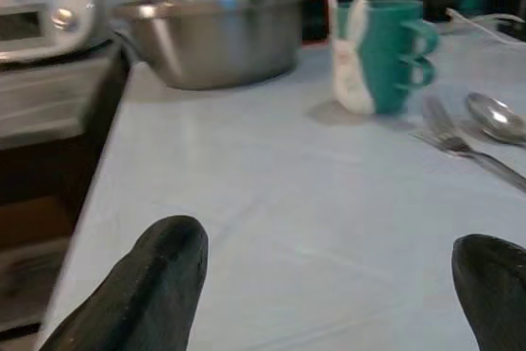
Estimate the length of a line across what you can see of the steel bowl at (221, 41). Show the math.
Physical size: about 21.9 cm
Endpoints: (135, 41), (300, 41)
Apparent size = 300 - 135 = 165 px
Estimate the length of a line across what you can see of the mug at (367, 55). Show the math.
Physical size: about 8.7 cm
Endpoints: (332, 55), (427, 55)
Apparent size = 427 - 332 = 95 px
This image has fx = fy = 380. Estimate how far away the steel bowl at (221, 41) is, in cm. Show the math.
Depth = focal length * physical size / apparent size = 380 * 21.9 / 165 = 50.4 cm
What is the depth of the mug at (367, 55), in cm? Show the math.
Depth = focal length * physical size / apparent size = 380 * 8.7 / 95 = 34.8 cm
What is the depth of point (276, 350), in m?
0.16
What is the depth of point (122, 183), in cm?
30.0
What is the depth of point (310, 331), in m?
0.17
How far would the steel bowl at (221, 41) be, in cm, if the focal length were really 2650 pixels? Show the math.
Depth = focal length * physical size / apparent size = 2650 * 21.9 / 165 = 351.7 cm
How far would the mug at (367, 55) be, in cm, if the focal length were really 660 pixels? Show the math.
Depth = focal length * physical size / apparent size = 660 * 8.7 / 95 = 60.4 cm
